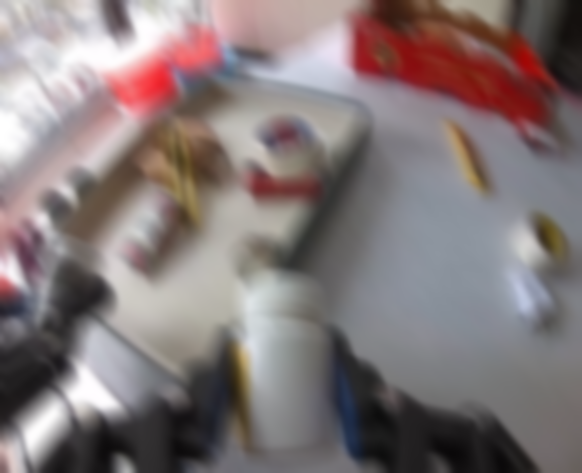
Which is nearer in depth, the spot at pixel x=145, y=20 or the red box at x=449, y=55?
red box at x=449, y=55
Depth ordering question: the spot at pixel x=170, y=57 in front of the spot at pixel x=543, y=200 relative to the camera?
Nope.
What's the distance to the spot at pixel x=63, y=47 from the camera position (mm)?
960
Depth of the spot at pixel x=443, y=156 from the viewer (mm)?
290
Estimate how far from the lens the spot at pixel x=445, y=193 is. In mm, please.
262
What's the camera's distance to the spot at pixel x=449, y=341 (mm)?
189
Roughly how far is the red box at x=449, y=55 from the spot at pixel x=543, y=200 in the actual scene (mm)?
209
